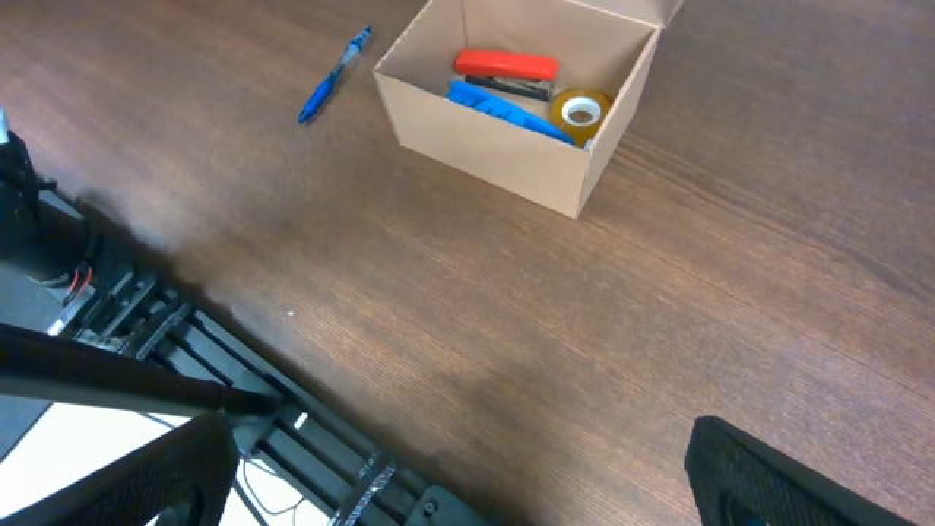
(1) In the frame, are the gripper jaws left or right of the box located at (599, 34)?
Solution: Left.
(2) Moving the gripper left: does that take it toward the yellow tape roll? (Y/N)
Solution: N.
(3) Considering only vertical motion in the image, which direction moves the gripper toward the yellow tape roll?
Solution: Up.
